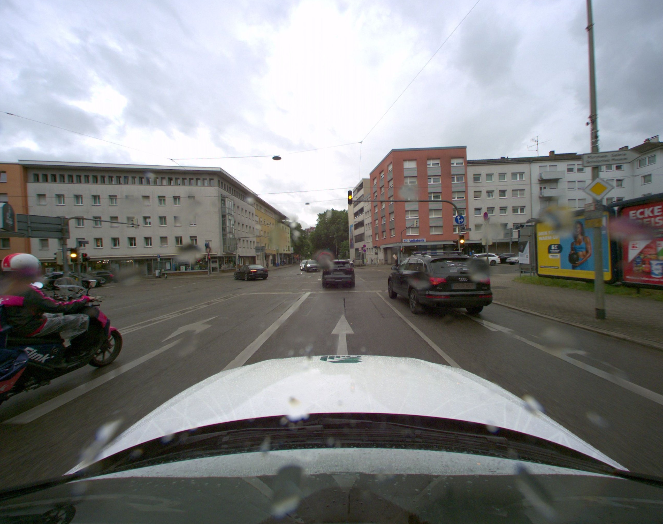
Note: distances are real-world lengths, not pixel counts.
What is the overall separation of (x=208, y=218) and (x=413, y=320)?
38.5m

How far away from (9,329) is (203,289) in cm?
1520

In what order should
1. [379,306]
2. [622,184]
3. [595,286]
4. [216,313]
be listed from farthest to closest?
[622,184], [595,286], [379,306], [216,313]

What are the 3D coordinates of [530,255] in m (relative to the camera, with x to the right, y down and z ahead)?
(11.89, -0.40, 14.70)

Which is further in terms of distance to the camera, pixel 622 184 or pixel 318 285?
pixel 622 184

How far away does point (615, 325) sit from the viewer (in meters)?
5.26

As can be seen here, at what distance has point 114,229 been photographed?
35.7 m

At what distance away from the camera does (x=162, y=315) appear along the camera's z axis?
7688mm

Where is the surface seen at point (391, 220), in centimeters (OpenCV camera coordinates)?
(1031, -686, 4227)

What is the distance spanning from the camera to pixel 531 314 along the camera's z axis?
22.3 feet

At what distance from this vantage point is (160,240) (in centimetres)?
3709

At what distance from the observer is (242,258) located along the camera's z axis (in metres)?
47.8

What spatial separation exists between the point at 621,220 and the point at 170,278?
4182 centimetres

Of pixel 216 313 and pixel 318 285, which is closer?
pixel 216 313

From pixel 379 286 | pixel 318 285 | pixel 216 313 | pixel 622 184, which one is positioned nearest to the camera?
pixel 216 313

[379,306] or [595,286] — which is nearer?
[379,306]

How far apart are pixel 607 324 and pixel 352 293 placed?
8127 millimetres

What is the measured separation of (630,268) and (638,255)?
1.63 feet

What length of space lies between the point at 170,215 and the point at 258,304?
117ft

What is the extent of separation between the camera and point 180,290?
16.8 meters

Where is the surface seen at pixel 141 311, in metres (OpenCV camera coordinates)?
(-6.58, 1.68, 8.87)

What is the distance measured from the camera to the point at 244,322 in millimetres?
6488

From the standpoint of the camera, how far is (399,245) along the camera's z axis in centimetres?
4156
